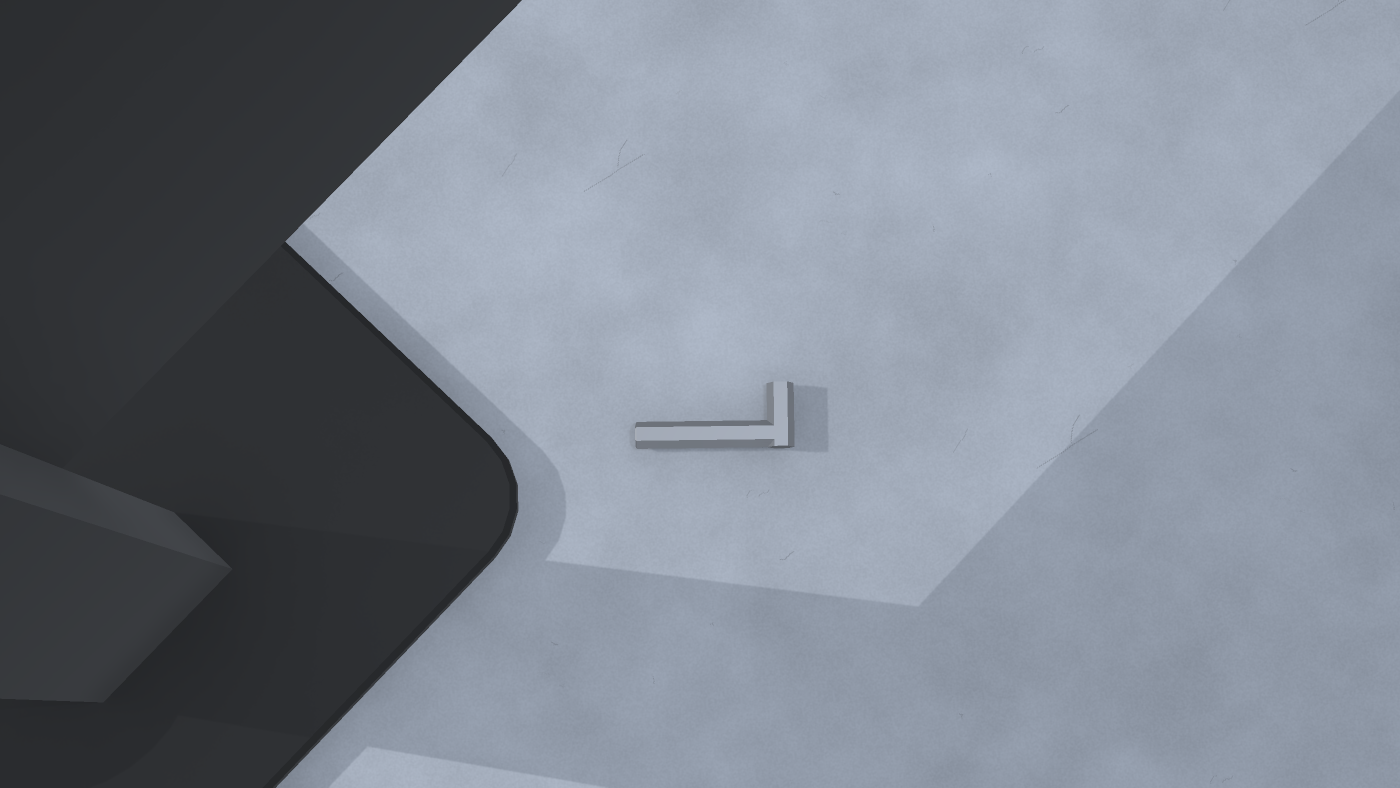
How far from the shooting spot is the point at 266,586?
0.75 metres

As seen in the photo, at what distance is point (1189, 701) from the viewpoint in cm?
75.6

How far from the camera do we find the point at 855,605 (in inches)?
29.93

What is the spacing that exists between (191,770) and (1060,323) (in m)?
0.30

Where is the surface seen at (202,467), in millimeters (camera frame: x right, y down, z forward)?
(-151, 22, 757)

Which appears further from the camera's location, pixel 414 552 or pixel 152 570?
pixel 414 552

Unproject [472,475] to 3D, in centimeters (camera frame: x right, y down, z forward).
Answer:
(-6.9, 2.5, 75.6)

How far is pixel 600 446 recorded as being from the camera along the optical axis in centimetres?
76.7

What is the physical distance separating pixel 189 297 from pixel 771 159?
22.9cm

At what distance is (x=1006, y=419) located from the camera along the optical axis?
0.77 meters

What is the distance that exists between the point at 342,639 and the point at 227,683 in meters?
0.04

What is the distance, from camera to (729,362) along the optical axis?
0.77m

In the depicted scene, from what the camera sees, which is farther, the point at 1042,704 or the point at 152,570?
the point at 1042,704

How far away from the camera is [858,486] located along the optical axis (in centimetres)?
76.5

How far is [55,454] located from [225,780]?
162mm

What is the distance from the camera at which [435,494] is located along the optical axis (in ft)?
2.48

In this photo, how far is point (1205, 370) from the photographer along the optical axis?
769mm

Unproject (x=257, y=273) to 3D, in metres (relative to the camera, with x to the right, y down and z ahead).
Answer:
(-0.136, -0.037, 0.765)

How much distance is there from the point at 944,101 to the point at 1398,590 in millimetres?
205
